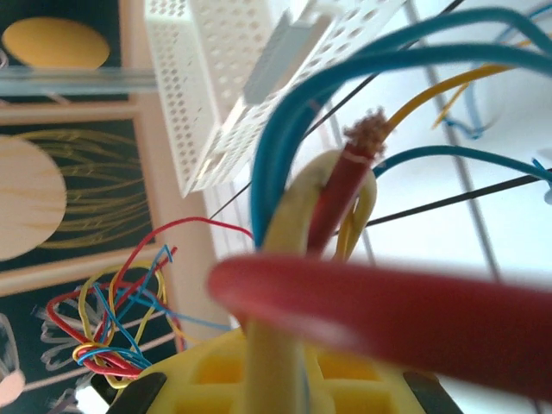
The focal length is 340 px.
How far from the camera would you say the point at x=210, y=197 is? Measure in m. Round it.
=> 0.70 metres, roughly.
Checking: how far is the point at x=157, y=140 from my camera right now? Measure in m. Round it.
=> The point at x=157, y=140 sits about 0.82 metres away.
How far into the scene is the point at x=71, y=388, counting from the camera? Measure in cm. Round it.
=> Looks like 65 centimetres.
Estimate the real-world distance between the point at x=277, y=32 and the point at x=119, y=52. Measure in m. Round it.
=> 0.70 metres or so.
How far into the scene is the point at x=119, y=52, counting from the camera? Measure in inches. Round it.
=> The depth is 29 inches.
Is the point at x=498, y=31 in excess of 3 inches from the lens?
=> Yes.
